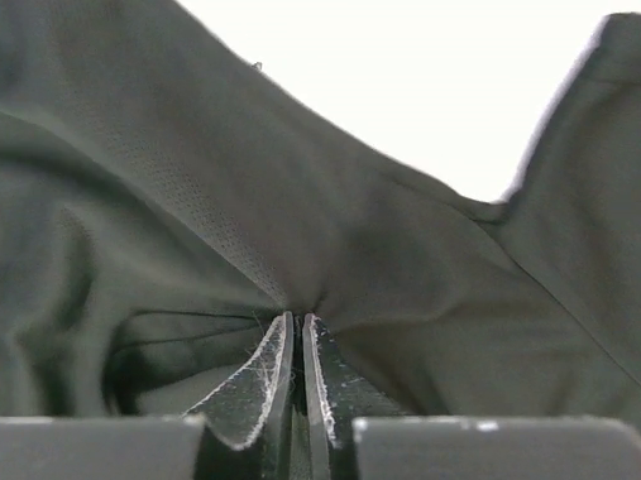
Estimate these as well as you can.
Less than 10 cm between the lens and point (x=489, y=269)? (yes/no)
no
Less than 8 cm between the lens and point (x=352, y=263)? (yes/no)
no
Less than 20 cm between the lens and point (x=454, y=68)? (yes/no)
yes
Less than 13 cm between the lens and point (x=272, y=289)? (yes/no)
no
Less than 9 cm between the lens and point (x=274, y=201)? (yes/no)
no
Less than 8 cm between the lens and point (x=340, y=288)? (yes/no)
no
